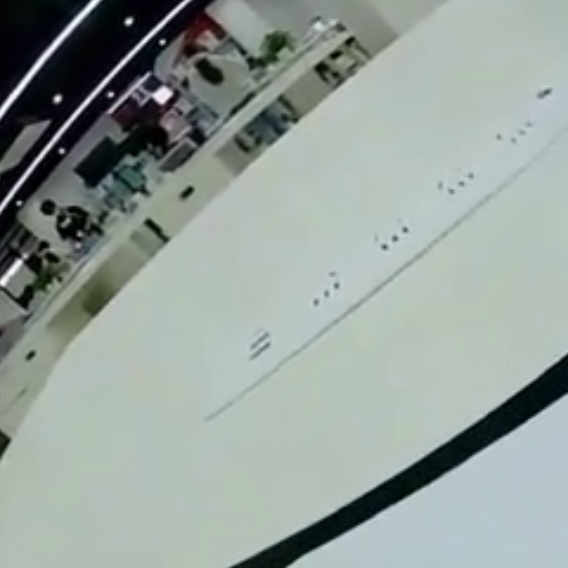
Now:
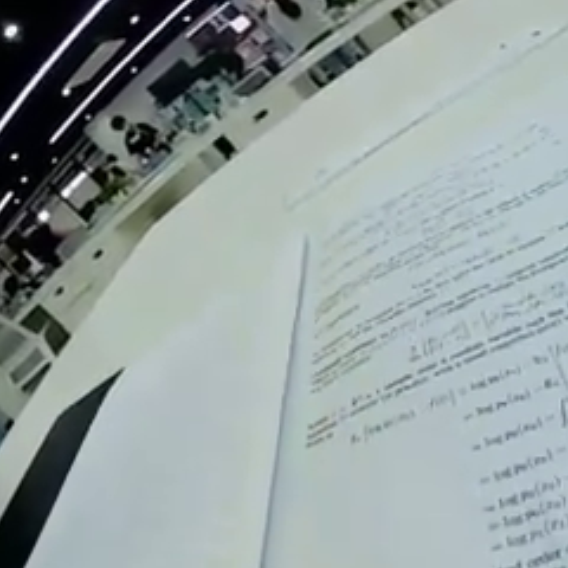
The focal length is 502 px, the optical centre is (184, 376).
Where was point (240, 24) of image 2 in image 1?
[162, 96]
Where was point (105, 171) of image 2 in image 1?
[39, 258]
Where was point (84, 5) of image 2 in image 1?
[6, 86]
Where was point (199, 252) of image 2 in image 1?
[81, 447]
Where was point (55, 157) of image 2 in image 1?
out of view
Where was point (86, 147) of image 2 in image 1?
[20, 234]
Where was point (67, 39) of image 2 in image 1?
out of view
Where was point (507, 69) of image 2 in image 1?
out of view
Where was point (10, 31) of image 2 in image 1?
out of view
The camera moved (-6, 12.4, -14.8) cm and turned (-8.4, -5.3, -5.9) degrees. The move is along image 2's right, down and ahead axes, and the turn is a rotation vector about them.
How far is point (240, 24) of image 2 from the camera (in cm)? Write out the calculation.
Same point in image 1: (162, 96)
Lens distortion: too large to triangulate
Estimated depth ≈ 401.3 cm
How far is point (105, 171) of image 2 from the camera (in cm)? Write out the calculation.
Same point in image 1: (39, 258)
Lens distortion: too large to triangulate
Estimated depth ≈ 533.2 cm
